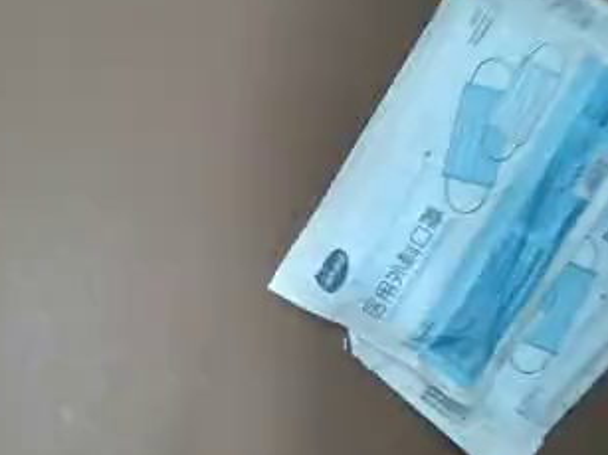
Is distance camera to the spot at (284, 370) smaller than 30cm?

no

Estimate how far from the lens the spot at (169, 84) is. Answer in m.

The depth is 0.456m.

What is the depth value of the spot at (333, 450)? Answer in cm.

The depth is 48.9cm.

